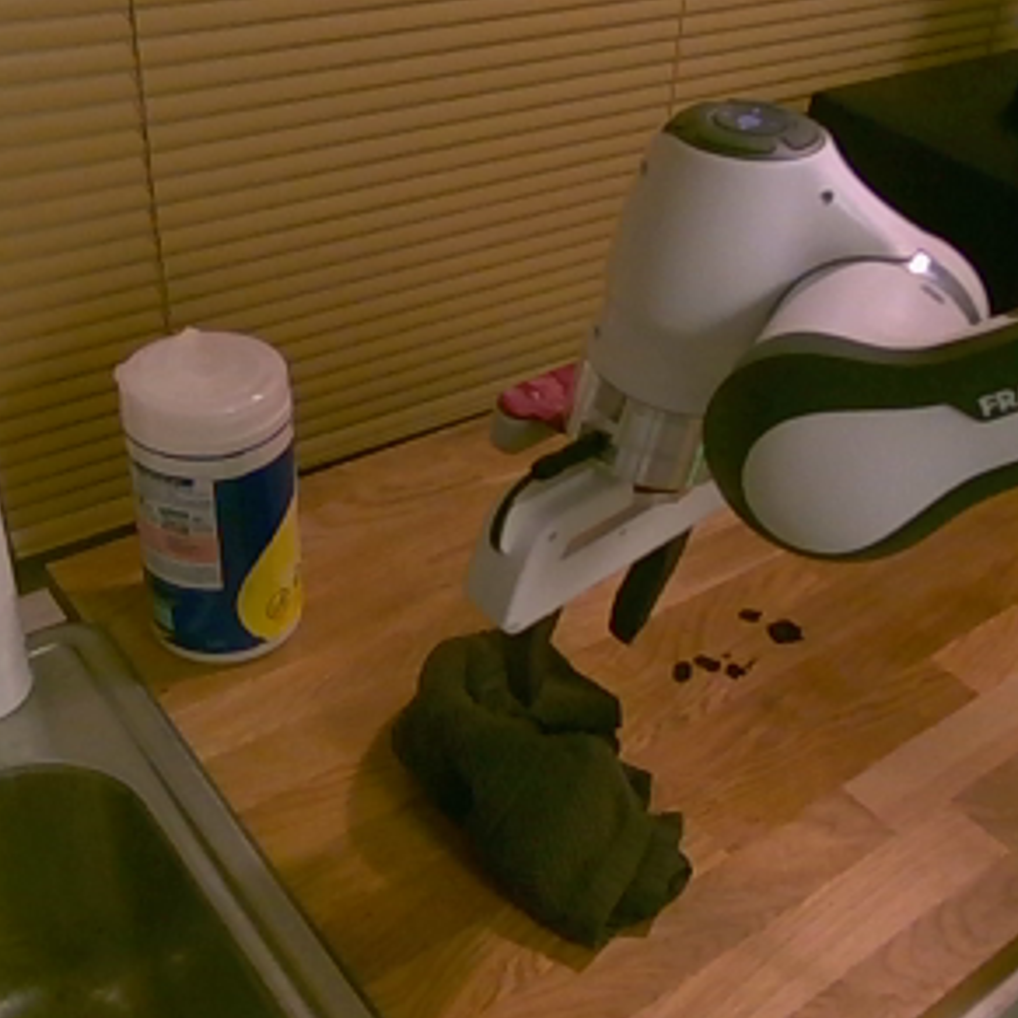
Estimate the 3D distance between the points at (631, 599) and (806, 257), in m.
0.284
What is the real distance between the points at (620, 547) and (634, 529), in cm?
1.2
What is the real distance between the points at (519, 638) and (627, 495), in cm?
11.4
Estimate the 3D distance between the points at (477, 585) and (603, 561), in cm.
7.0
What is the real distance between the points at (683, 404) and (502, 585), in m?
0.124
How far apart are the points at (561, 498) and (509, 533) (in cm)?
3.0
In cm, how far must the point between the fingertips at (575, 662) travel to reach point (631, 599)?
4.9
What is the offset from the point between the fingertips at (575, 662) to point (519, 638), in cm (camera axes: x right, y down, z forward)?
-2.9, -2.3, -6.7
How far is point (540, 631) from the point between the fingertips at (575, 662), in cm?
9.4
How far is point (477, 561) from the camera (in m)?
0.679
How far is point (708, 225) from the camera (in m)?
0.594
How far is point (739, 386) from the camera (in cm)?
55.4
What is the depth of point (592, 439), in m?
0.672
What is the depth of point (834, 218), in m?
0.600
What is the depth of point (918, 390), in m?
0.519
